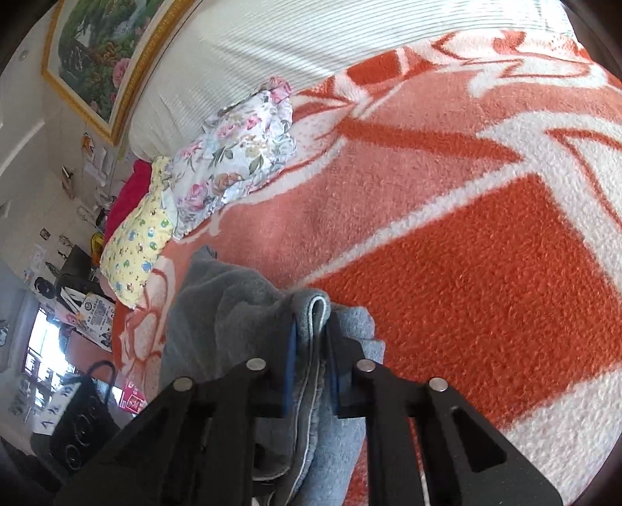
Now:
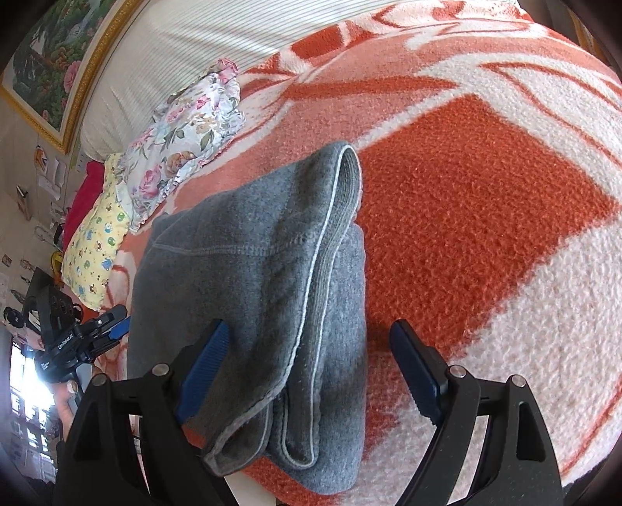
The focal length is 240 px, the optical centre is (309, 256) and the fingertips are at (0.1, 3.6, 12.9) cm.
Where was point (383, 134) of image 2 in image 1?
[436, 214]
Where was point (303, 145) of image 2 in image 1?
[352, 205]
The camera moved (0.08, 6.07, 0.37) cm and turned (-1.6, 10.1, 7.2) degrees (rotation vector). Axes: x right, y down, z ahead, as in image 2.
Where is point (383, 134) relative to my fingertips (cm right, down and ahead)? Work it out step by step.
Same point in image 1: (436, 214)
Lens distortion: too large to triangulate
Estimated depth ≈ 19.0 cm
Right of the camera ≈ 6.8 cm
Down from the camera ≈ -11.2 cm
From the fingertips = (right, down, depth) − fingertips = (6.8, -11.2, 19.0) − (0.1, 3.6, 12.9) = (6.7, -14.8, 6.1) cm
Between the fingers? no
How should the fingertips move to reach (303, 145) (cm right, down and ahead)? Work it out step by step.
Same point in image 1: (352, 205)
Lens distortion: too large to triangulate
Estimated depth ≈ 25.3 cm
Right of the camera ≈ -0.6 cm
Down from the camera ≈ -12.7 cm
From the fingertips = (right, down, depth) − fingertips = (-0.6, -12.7, 25.3) − (0.1, 3.6, 12.9) = (-0.7, -16.3, 12.4) cm
Between the fingers? no
